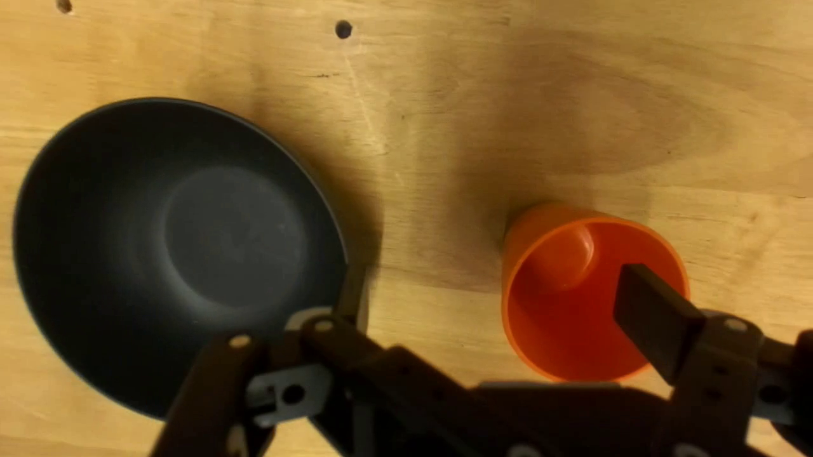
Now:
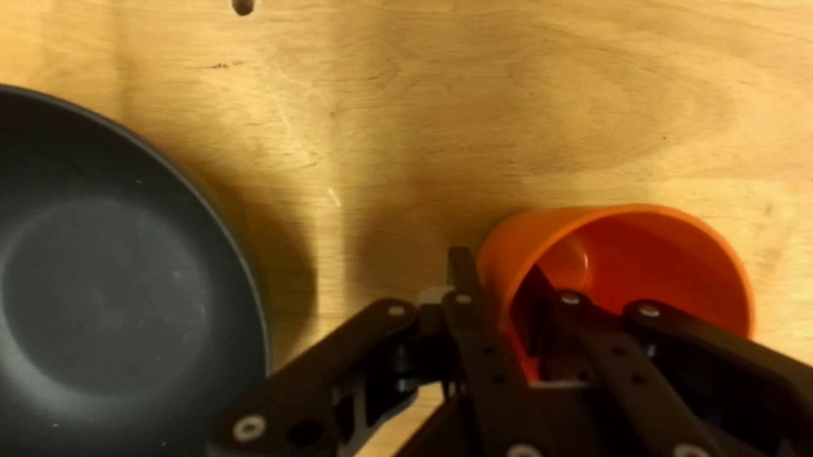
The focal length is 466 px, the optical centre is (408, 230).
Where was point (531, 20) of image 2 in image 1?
[567, 51]
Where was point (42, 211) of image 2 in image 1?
[195, 174]
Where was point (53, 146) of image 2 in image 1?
[212, 134]
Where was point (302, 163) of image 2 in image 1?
[377, 152]
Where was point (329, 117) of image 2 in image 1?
[400, 118]
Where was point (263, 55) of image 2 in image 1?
[355, 69]
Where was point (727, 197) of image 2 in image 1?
[718, 205]
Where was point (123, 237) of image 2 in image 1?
[247, 196]
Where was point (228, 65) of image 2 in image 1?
[329, 75]
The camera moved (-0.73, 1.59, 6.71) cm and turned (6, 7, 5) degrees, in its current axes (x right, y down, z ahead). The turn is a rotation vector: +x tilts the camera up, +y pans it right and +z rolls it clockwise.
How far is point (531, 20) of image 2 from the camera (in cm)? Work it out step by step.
Match in image 1: (567, 51)
Lens distortion: small
Corrected for the turn = (567, 51) rotated by (-6, -7, -5) degrees = (489, 100)
Shift in y = 100 - 20 = 80 px
Pixels from centre = 100 - 230 = -130 px
Depth = (focal length * move down - pixels from centre * move ahead) / shift = (466 * 1.59 - (-130) * 6.71) / 80 = (740.94 - (-872.3)) / 80 = 1613.24 / 80 = 20.2 cm
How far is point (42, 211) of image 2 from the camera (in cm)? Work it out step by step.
Match in image 1: (195, 174)
Lens distortion: small
Corrected for the turn = (195, 174) rotated by (-6, -7, -5) degrees = (121, 243)
Shift in x = 121 - 42 = 79 px
Pixels from centre = 121 - 408 = -287 px
Depth = (focal length * move right - pixels from centre * move ahead) / shift = (466 * (-0.73) - (-287) * 6.71) / 79 = (-340.18 - (-1925.77)) / 79 = 1585.59 / 79 = 20.1 cm
